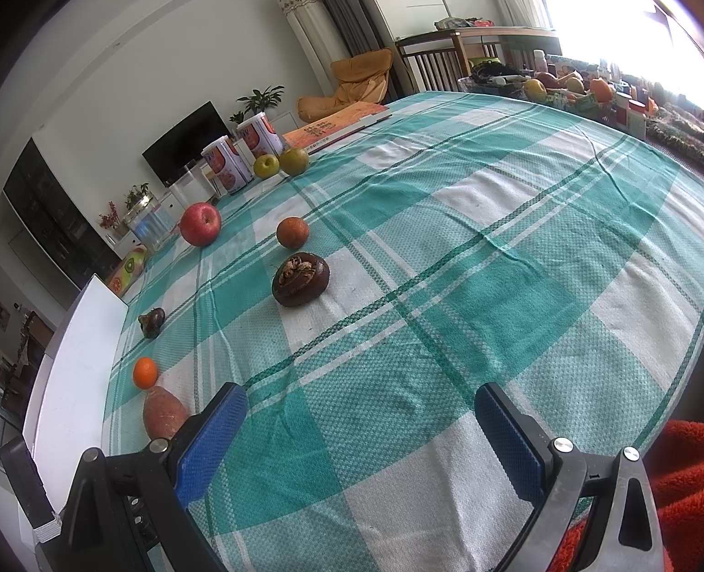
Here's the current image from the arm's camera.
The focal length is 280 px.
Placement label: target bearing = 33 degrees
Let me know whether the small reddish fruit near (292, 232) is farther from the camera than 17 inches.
nope

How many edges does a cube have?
Twelve edges

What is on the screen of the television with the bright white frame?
The television visible in the background is black rather than white-framed, and its screen appears dark.

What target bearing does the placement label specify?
33 degrees

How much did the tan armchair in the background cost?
The price of the armchair cannot be determined from a photograph.

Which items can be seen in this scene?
The scene includes a checked tablecloth, several fruits, a sweet-potato-like object, a brown bowl-shaped object, printed canisters, a clear jar, a tan armchair, a television, potted plants and two gripper fingers.

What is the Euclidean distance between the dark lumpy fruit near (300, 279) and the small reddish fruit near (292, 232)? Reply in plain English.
Measured in 3D, the distance from the dark lumpy fruit near (300, 279) to the small reddish fruit near (292, 232) is 3.1 inches.

